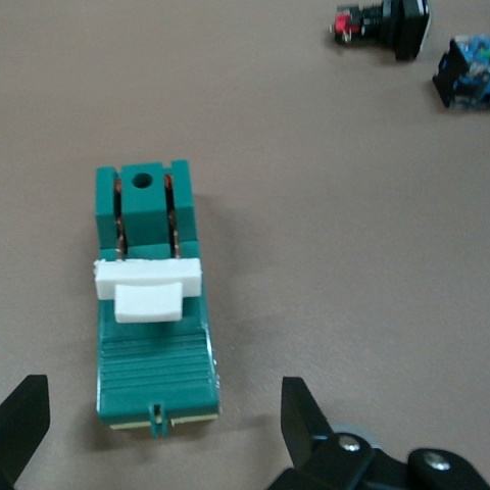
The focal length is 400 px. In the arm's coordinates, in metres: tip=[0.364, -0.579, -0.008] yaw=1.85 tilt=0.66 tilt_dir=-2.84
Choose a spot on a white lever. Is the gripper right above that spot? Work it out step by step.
White lever: pixel (148, 287)
Going straight down, the gripper lands at: (165, 398)
Error right in the picture ≈ -0.003 m
Error up in the picture ≈ 0.027 m
Picture right, in the arm's axes = (cos(yaw), sin(yaw)) = (cos(1.85), sin(1.85)) = (-0.276, 0.961)
Picture up, in the arm's axes = (-sin(yaw), cos(yaw)) = (-0.961, -0.276)
Move = error right × picture right + error up × picture up = -0.003 × (-0.276, 0.961) + 0.027 × (-0.961, -0.276) = (-0.025, -0.010) m
New position = tip + move = (0.364, -0.579) + (-0.025, -0.010) = (0.339, -0.589) m
Distance to move = √((-0.025)² + (-0.010)²) = 0.027 m
Lined up (within 0.02 m)? 0.027 ≥ 0.02, so no
